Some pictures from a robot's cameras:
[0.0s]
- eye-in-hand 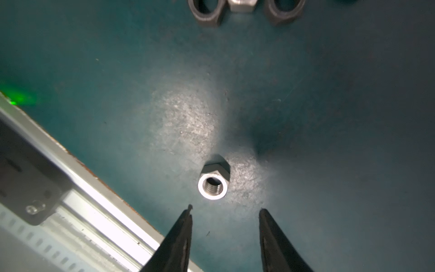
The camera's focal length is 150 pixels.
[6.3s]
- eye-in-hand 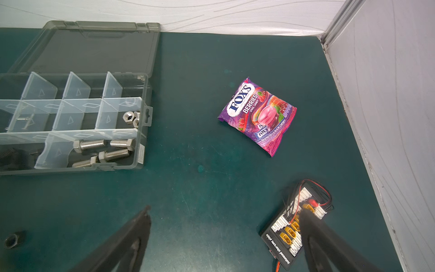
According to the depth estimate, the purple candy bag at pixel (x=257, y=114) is 35 centimetres from the camera.
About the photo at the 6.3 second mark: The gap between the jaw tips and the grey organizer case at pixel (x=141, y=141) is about 27 centimetres.
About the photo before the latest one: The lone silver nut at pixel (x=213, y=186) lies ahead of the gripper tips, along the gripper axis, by 3 centimetres.
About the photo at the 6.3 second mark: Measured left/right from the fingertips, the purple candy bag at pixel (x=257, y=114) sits 8 centimetres to the right.
